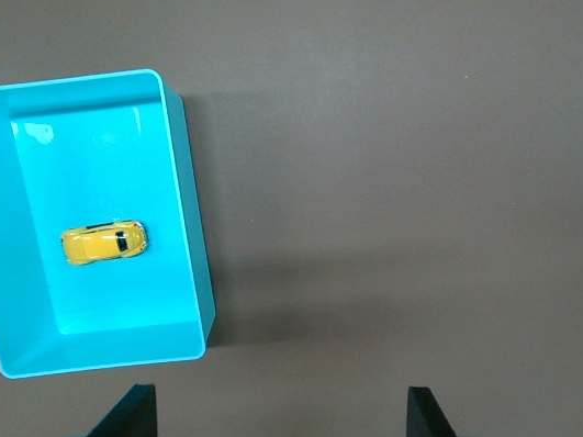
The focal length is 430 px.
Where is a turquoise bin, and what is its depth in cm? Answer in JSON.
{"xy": [57, 156], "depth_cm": 54.5}
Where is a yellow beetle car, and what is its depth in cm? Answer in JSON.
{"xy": [91, 244], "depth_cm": 52.3}
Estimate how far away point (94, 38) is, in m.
0.521
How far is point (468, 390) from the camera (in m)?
0.609
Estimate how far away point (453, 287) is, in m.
0.581
